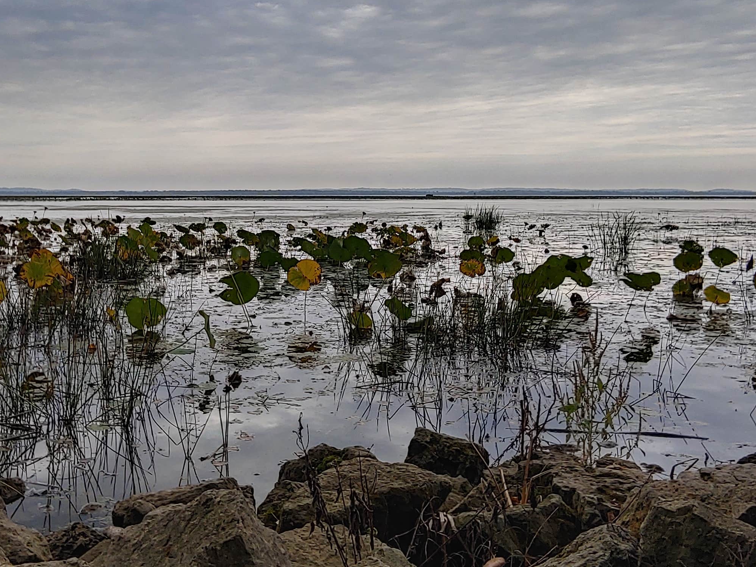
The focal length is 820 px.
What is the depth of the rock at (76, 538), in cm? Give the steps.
Opposite edges: (52, 558), (104, 534)
Real size ≈ 28.1 cm
Size in pixels = √((104 − 52)² + (558 − 534)²) = 57 px
Depth = focal length × real size / size in pixels = 820 × 28.1 / 57 = 404.2 cm
